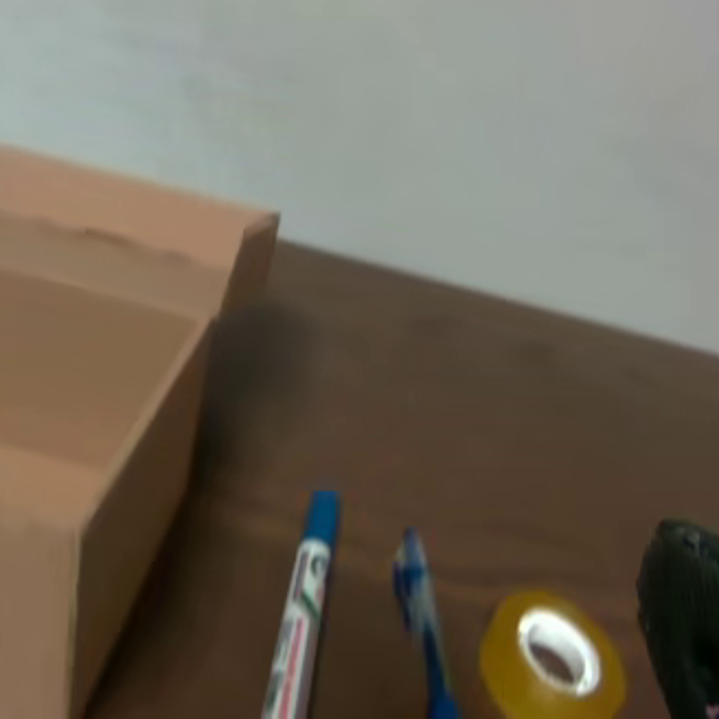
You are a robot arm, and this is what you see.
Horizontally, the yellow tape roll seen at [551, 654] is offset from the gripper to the right.
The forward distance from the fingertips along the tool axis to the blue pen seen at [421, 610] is 6.0 in.
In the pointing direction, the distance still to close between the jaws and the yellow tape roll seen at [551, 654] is 5.5 in.
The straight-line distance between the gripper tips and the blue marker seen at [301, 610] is 8.1 in.
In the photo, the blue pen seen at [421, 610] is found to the right of the gripper.
